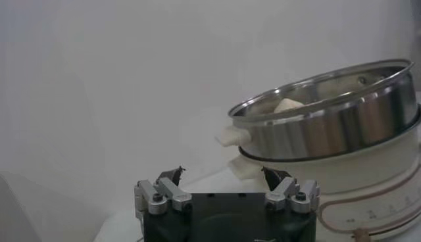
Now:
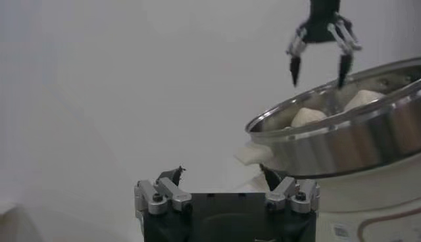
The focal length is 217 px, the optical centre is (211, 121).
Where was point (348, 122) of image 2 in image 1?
[322, 111]
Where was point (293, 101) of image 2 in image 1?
[277, 91]
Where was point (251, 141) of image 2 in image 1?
[232, 124]
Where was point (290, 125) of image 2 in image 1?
[271, 112]
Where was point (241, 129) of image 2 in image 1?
[225, 116]
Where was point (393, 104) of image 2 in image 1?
[363, 98]
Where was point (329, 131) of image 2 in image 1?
[304, 119]
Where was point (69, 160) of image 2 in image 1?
[48, 133]
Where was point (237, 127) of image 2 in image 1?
[222, 114]
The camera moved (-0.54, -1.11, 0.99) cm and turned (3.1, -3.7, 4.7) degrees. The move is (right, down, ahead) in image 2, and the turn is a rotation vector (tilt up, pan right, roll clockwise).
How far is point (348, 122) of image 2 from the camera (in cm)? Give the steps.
In image 1: (322, 111)
Lens distortion: small
Corrected for the turn = (322, 111) rotated by (-3.1, 3.7, -4.7) degrees = (339, 113)
Shift in x = 339 - 348 = -9 px, too small to triangulate
Depth ≈ 24.5 cm
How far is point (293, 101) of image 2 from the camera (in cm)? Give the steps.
In image 1: (277, 91)
Lens distortion: small
Corrected for the turn = (277, 91) rotated by (-3.1, 3.7, -4.7) degrees = (290, 96)
Shift in y = 96 - 101 = -5 px, too small to triangulate
Depth ≈ 48.3 cm
